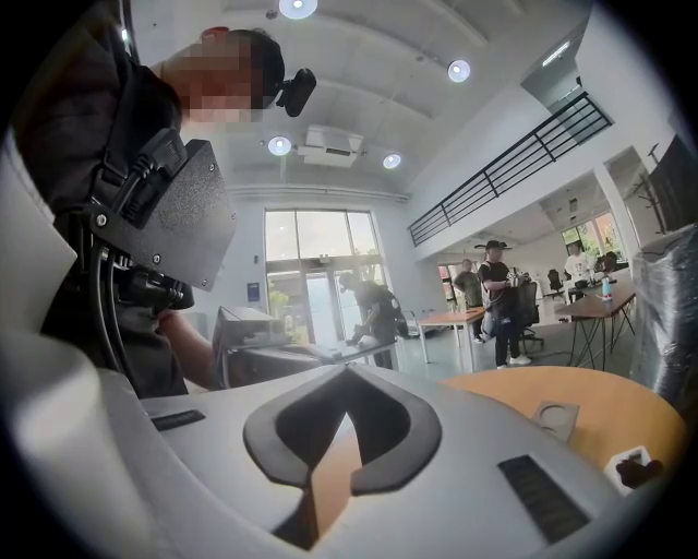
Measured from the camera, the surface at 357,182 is 6.1 meters away.
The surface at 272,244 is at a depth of 5.2 meters.
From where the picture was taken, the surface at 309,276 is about 5.5 meters away.
